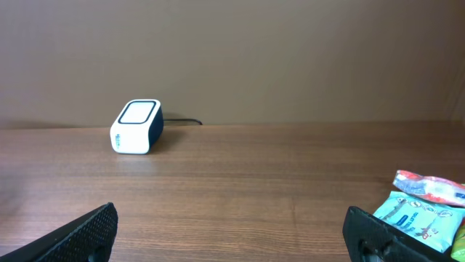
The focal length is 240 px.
Q: How broad is the scanner?
A) 67 millimeters B) 113 millimeters
A: B
Q: Could you estimate how far the teal packet is from the camera?
A) 294 millimeters B) 74 millimeters C) 147 millimeters
A: A
Q: Next, the distance between the teal packet at (410, 219) and the scanner at (136, 126).
A) 490 millimeters B) 188 millimeters C) 304 millimeters
A: A
